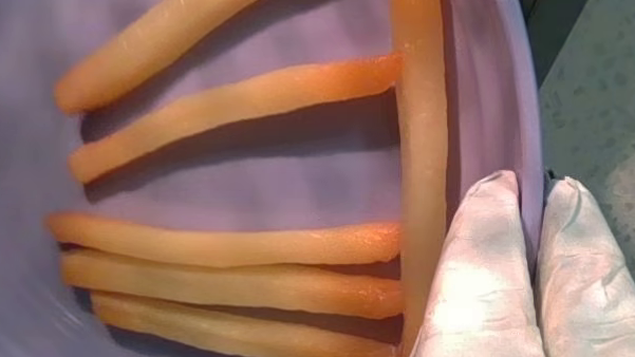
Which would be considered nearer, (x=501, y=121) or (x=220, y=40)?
(x=501, y=121)

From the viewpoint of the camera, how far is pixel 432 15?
0.453ft

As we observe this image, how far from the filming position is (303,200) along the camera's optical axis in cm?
17.3

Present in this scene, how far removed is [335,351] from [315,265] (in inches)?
0.86

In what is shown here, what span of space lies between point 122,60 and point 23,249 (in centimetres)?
6.8

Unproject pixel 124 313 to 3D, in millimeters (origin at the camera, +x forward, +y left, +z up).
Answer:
(200, 52, -38)

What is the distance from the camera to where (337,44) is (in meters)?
0.16

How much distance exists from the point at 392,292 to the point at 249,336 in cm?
4.5

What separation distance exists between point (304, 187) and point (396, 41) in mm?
46

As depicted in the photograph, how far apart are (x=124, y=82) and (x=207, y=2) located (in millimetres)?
33

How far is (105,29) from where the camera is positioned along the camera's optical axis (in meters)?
0.19

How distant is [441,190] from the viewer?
141 mm

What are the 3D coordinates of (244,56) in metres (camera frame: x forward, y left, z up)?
(0.174, 0.017, 0.029)

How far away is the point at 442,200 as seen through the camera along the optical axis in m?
0.14

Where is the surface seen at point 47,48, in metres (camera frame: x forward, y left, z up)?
(0.201, 0.070, 0.034)

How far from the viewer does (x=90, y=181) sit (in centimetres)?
20.5

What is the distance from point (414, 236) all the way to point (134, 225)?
0.09 m

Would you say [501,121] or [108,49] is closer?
[501,121]

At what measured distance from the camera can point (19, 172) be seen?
21.0cm

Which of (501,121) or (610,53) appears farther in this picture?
(610,53)

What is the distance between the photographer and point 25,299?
21.2 centimetres
